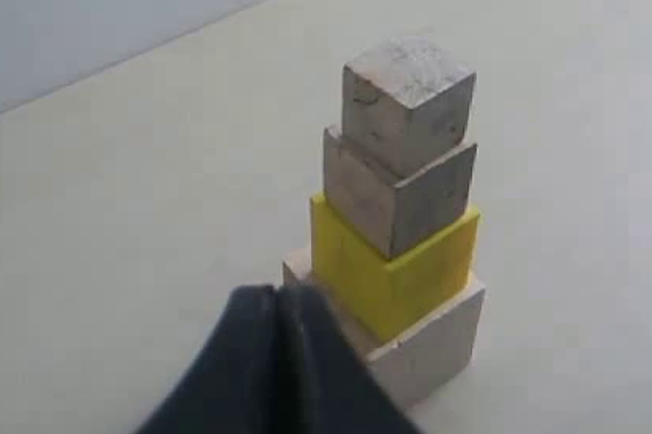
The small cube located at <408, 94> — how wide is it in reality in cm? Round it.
Roughly 6 cm.
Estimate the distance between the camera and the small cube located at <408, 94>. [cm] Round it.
Its depth is about 30 cm.
